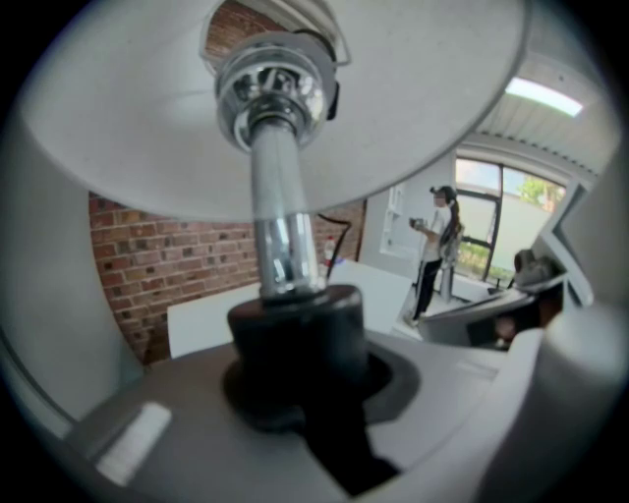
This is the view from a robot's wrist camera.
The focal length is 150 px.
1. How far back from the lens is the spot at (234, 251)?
roughly 71.3 cm
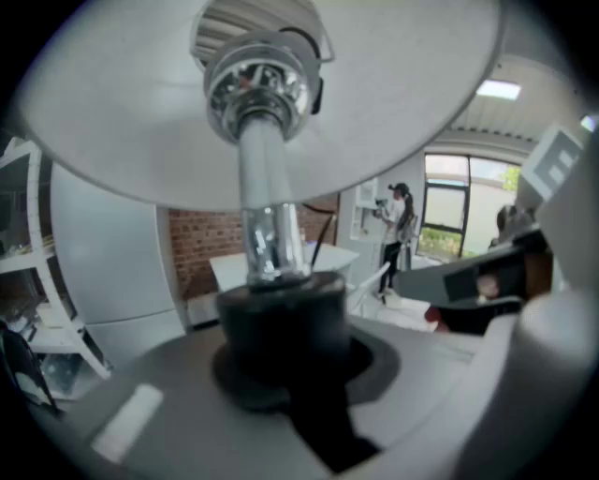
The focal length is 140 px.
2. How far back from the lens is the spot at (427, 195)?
roughly 227.9 cm
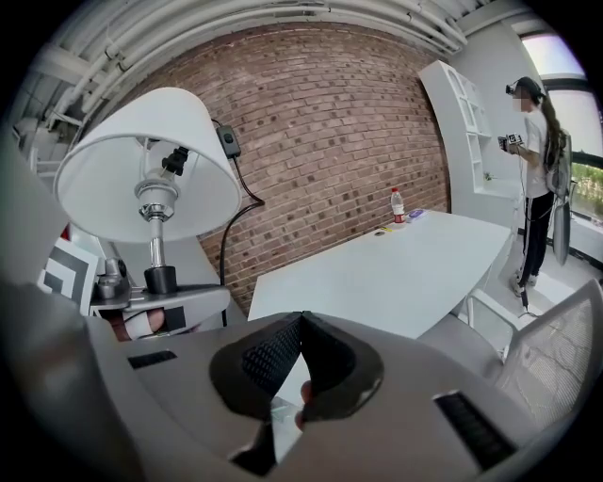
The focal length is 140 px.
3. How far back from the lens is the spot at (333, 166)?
roughly 80.1 cm
